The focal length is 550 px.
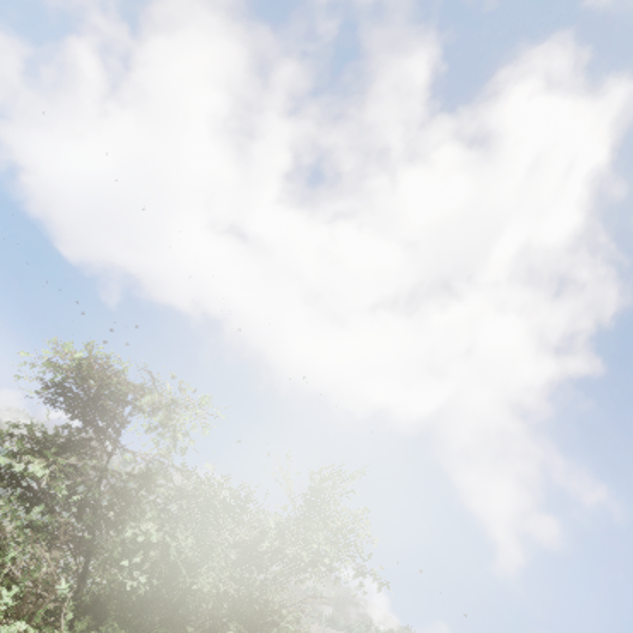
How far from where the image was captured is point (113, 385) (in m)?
4.61

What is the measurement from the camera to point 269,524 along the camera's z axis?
4776mm

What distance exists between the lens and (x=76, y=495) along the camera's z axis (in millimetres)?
4496

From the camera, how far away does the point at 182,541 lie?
4.37 meters

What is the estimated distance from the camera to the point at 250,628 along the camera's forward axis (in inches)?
202

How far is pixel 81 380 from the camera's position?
4.35 metres

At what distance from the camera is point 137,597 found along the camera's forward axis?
4.34m

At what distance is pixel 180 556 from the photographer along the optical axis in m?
4.50
